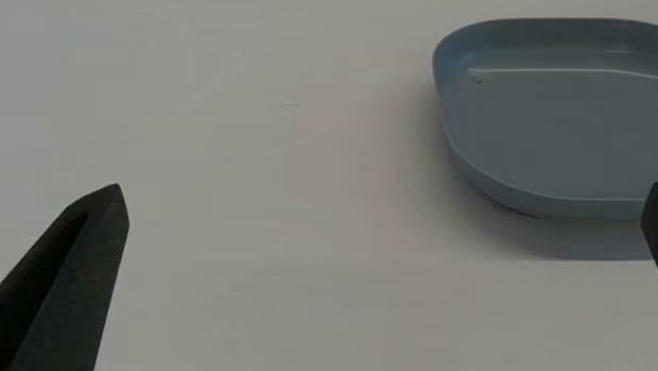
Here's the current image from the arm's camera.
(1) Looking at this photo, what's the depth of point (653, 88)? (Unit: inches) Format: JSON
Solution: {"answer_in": 14.2}
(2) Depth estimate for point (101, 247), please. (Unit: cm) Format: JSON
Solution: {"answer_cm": 10.5}
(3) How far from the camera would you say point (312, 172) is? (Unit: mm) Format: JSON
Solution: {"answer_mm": 317}
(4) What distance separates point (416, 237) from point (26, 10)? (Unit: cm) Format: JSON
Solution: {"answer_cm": 31.4}
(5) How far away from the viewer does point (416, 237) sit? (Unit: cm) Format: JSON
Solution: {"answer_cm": 28.3}
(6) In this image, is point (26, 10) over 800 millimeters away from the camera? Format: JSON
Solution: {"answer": false}
